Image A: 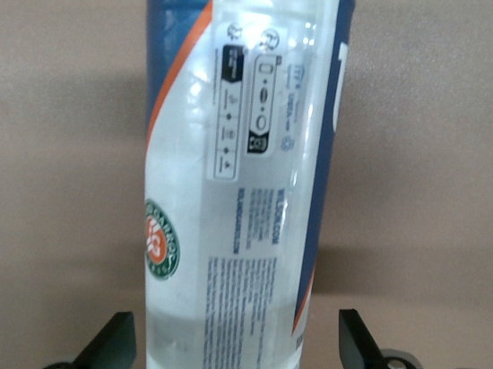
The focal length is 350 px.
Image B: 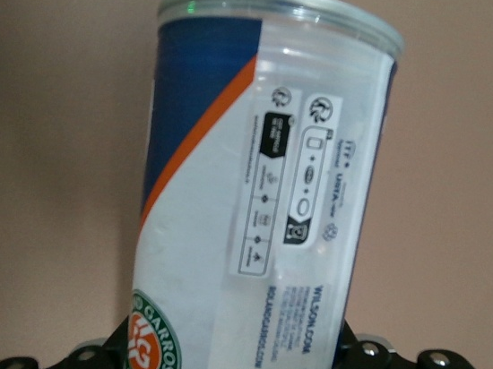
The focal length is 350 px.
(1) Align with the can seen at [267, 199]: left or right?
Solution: Right
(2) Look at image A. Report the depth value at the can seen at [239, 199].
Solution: About 10.5 cm
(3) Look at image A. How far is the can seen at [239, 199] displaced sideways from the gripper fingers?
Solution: Right: 0.4 cm
